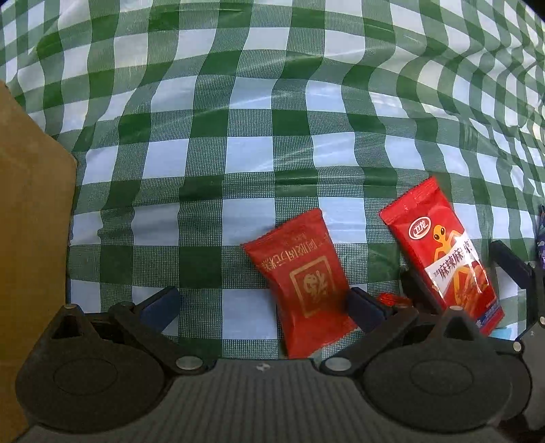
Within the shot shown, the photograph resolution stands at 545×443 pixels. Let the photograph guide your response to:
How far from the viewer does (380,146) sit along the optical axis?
0.170 meters

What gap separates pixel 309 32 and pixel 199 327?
22.1 cm

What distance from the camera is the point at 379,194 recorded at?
0.526ft

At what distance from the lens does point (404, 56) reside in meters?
0.159

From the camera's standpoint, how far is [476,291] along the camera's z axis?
0.135 metres

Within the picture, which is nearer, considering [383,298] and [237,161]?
[383,298]

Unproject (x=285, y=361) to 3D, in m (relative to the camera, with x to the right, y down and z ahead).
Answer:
(0.005, 0.035, 0.060)

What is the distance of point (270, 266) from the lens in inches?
5.55

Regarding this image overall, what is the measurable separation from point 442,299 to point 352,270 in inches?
2.82

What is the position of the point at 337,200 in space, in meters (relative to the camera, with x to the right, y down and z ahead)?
(0.046, -0.018, 0.158)

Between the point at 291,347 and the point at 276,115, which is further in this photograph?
the point at 276,115

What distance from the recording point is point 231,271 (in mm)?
145

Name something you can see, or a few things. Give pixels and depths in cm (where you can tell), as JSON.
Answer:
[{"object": "small red wrapper", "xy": [391, 300]}, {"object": "dark red packet", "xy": [300, 283], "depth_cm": 13.9}, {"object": "green checked cloth", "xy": [238, 136], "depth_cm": 16.8}, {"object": "cardboard box", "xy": [30, 238]}]

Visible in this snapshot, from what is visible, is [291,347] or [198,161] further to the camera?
[198,161]

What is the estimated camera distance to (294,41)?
0.153 meters

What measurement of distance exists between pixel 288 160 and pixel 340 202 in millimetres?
44

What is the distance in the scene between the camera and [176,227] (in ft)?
0.493

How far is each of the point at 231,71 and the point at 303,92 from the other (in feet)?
0.190
